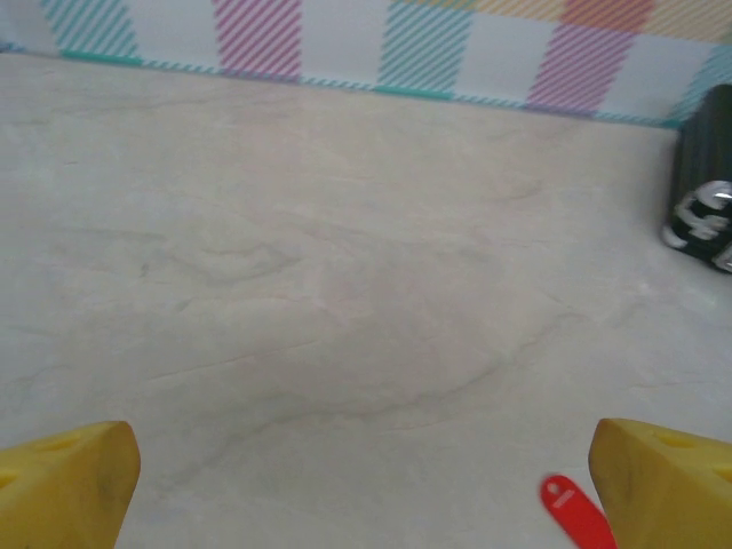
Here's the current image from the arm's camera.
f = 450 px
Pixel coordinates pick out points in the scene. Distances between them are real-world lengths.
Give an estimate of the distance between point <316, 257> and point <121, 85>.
Around 29 cm, point to point.
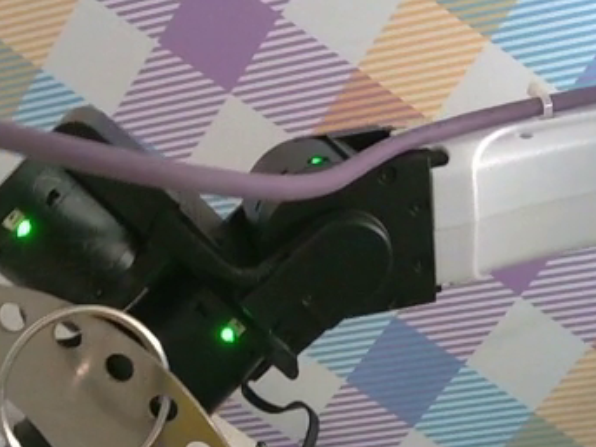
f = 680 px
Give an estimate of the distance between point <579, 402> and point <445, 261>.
Around 53 cm, point to point.
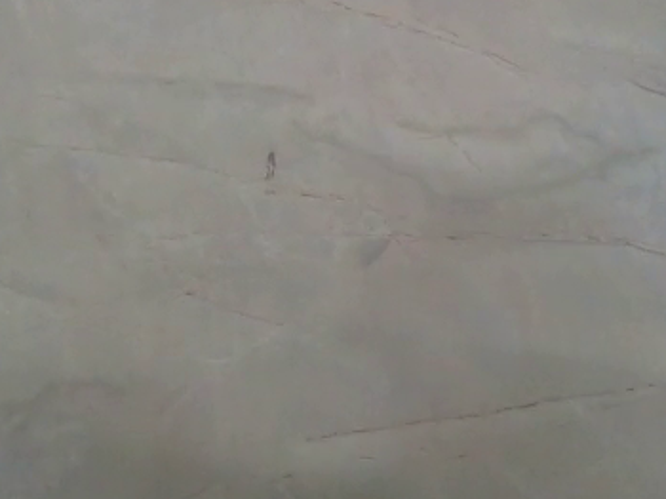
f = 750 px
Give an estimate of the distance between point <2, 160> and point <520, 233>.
Around 15 cm, point to point.
